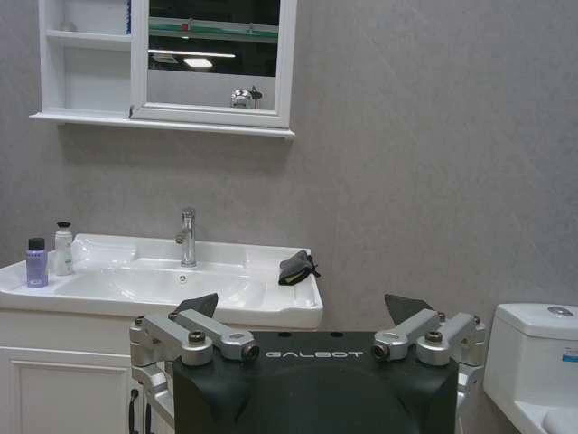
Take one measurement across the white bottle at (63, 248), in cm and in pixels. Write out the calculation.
Physical size: about 14.8 cm
Opposite edges: (63, 221), (63, 275)
Apparent size = 275 - 221 = 54 px
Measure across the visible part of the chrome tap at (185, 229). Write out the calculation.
Physical size: about 19.1 cm
Opposite edges: (185, 208), (186, 267)
Apparent size = sqrt((186 - 185)^2 + (267 - 208)^2) = 59 px
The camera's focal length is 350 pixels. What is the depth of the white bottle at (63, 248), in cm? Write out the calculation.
Distance = focal length * physical size / apparent size = 350 * 14.8 / 54 = 95.9 cm
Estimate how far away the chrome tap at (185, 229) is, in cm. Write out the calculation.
Distance = focal length * physical size / apparent size = 350 * 19.1 / 59 = 113.3 cm
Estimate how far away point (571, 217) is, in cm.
116.0
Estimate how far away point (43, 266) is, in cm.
86.4
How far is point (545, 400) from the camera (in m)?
1.083
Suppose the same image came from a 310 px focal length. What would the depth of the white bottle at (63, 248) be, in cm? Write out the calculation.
Distance = focal length * physical size / apparent size = 310 * 14.8 / 54 = 85.0 cm
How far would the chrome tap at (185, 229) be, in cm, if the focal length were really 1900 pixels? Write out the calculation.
Distance = focal length * physical size / apparent size = 1900 * 19.1 / 59 = 615.1 cm
